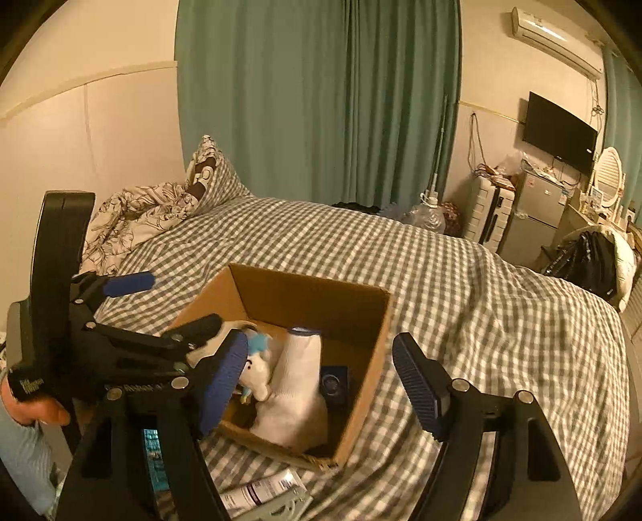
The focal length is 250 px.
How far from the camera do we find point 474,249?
469 mm

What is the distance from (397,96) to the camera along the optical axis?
1.57 metres

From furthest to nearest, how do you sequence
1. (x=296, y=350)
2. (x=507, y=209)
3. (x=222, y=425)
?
(x=507, y=209) → (x=296, y=350) → (x=222, y=425)

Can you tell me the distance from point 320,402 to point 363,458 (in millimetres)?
82

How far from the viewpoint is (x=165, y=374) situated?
0.350 ft

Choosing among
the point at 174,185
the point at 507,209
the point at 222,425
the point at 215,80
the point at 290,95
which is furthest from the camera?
the point at 507,209

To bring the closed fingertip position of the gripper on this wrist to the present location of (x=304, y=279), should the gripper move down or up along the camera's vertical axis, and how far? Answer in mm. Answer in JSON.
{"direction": "up", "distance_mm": 25}

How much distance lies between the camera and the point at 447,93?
1401 mm

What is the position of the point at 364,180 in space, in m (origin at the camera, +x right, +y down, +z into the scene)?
(0.398, -0.811, 2.137)

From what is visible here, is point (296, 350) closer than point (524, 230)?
Yes

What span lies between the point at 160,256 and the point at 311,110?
1392mm

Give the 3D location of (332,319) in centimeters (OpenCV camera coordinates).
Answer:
(1.4, 6.3, 30.7)

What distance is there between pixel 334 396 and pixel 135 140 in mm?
790

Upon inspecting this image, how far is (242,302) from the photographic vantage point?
357 millimetres

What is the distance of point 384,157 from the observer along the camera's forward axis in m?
1.94

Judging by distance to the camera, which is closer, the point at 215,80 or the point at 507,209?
the point at 215,80

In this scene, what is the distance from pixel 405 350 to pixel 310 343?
135 mm

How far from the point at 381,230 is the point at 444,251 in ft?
0.50

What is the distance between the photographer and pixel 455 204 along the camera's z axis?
1.81 m

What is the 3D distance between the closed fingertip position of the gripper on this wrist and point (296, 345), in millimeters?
98

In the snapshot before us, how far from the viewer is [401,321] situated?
0.34m

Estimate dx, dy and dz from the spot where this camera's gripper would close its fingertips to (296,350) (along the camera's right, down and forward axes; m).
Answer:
(-0.023, 0.038, 0.088)

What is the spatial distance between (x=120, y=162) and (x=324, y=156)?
1.47m

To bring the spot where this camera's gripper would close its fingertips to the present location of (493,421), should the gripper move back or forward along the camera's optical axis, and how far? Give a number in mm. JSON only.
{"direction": "back", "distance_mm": 73}

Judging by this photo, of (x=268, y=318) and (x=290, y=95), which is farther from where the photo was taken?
(x=290, y=95)

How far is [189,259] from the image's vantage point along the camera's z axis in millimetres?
451

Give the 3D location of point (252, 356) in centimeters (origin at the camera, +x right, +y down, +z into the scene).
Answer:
(-6.9, 8.9, 23.4)
